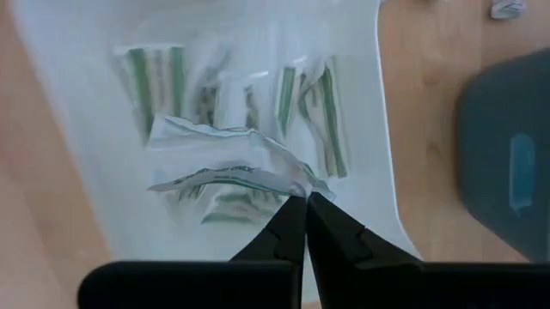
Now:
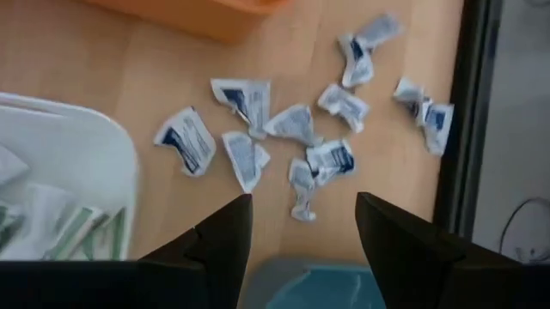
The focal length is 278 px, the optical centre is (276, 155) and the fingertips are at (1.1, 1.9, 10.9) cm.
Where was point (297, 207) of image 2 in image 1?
[499, 5]
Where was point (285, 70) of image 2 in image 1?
out of view
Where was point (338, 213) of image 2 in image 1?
out of view
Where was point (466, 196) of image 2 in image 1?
out of view
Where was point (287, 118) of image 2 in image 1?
out of view
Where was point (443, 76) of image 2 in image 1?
out of view
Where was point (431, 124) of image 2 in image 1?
out of view
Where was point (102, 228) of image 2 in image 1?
[311, 87]
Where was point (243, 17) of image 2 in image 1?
out of view
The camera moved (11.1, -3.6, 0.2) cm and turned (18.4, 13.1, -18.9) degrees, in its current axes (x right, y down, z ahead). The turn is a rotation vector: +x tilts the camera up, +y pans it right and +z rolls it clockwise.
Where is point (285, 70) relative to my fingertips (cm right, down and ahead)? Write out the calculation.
In image 1: out of view, so can't triangulate
Depth ~ 23.2 cm
Right of the camera = (x - centre x) * depth / focal length = (285 - 276) * 23.2 / 278 = 0.8 cm
Down from the camera = (y - centre y) * depth / focal length = (70 - 155) * 23.2 / 278 = -7.1 cm
Offset = (right, down, depth) - fingertips = (0.8, -7.1, 23.2) - (1.1, 1.9, 10.9) = (-0.3, -9.0, 12.3) cm
If I closed now, would that point be between the fingertips? no
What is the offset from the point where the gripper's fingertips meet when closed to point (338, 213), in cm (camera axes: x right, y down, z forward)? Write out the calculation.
In image 1: out of view, so can't triangulate
Depth ~ 24.2 cm
Right of the camera = (x - centre x) * depth / focal length = (338 - 276) * 24.2 / 278 = 5.4 cm
Down from the camera = (y - centre y) * depth / focal length = (213 - 155) * 24.2 / 278 = 5.0 cm
Offset = (right, down, depth) - fingertips = (5.4, 5.0, 24.2) - (1.1, 1.9, 10.9) = (4.3, 3.1, 13.3) cm
If I closed now, would that point be between the fingertips? no
